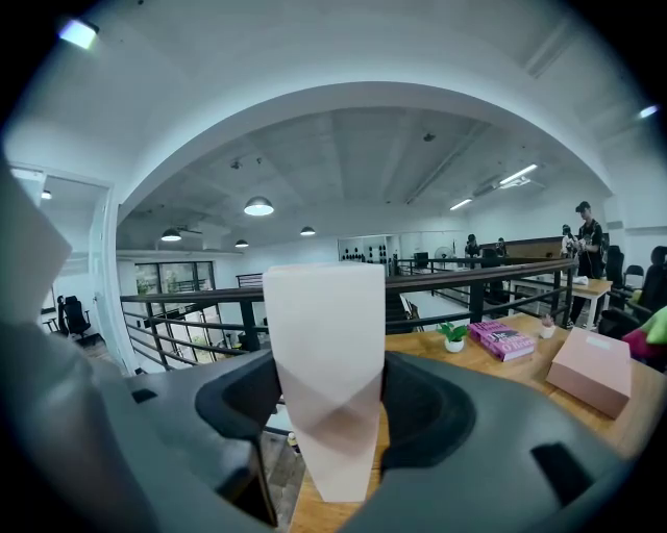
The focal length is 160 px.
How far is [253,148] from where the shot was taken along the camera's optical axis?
236.6cm

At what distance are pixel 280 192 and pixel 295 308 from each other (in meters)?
5.145

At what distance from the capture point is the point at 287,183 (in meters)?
3.943

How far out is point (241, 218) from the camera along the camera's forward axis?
538.6 cm

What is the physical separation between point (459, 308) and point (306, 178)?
4.668 m

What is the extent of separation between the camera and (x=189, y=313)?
4.666m

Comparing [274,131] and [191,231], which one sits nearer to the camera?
[274,131]

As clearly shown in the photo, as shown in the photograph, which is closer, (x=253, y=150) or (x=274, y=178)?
(x=253, y=150)

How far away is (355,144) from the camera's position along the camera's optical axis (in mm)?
2744

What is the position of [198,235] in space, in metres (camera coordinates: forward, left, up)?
(3.698, 3.881, 1.093)

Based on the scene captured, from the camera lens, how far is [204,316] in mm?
5283

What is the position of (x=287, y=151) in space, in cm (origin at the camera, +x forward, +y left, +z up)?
(270.8, 93.5, 251.8)

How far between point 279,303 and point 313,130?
3424 millimetres

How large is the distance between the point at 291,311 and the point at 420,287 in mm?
751

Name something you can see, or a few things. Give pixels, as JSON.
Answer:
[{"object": "box", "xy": [325, 364]}]

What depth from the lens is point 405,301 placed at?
5.198 meters

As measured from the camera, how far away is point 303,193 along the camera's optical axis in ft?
15.248

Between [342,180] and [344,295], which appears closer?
[344,295]
